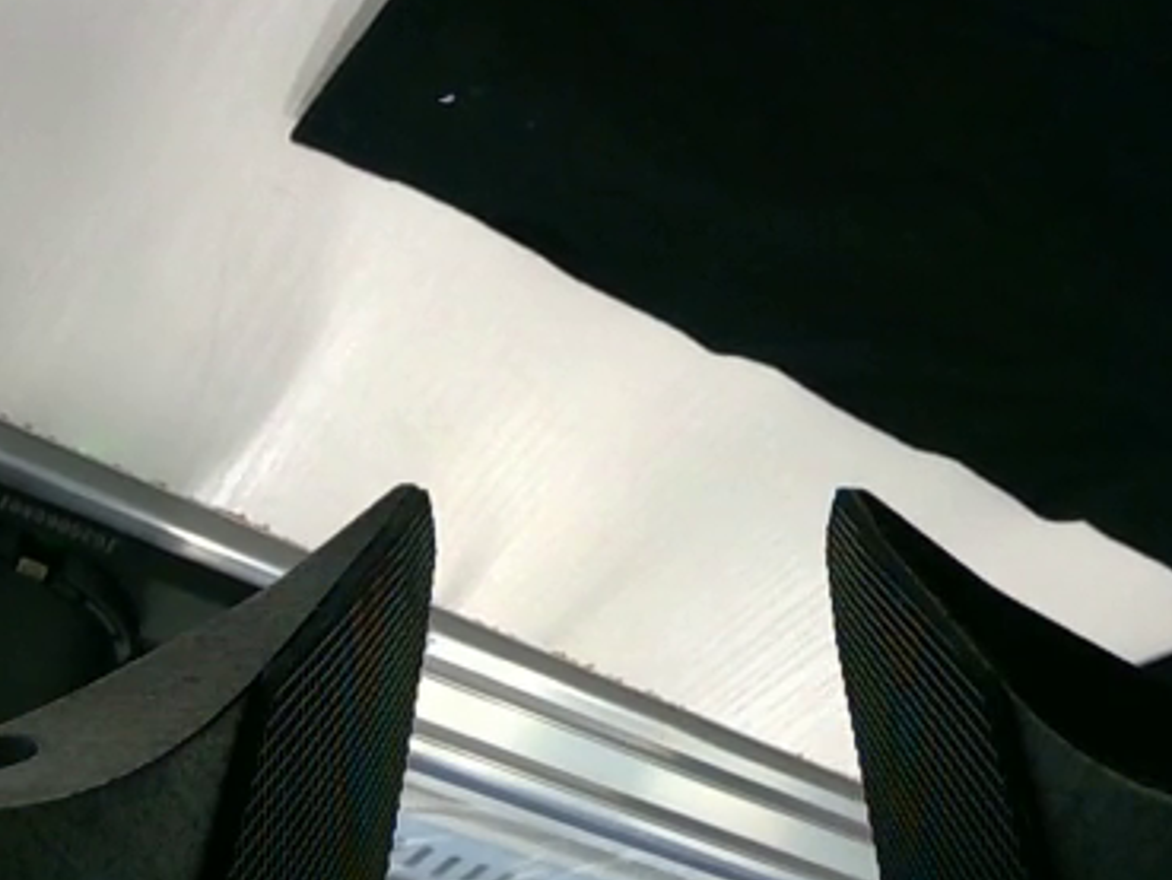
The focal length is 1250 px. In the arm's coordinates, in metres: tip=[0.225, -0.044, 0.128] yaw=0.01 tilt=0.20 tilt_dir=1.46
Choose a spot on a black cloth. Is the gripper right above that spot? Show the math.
Black cloth: pixel (1091, 23)
Going straight down, the gripper lands at: (616, 92)
Gap right in the picture ~ 0.087 m
Gap up in the picture ~ 0.014 m
Picture right, in the arm's axes = (cos(yaw), sin(yaw)) = (cos(0.01), sin(0.01)) = (1.000, 0.010)
Picture up, in the arm's axes = (-sin(yaw), cos(yaw)) = (-0.010, 1.000)
Move = gap right * picture right + gap up * picture up = 0.087 * (1.000, 0.010) + 0.014 * (-0.010, 1.000) = (0.087, 0.015) m
New position = tip + move = (0.225, -0.044) + (0.087, 0.015) = (0.312, -0.029) m
Length of the move = sqrt(0.087**2 + 0.015**2) = 0.088 m
Lined up (within 0.02 m)? 0.088 >= 0.02, so no
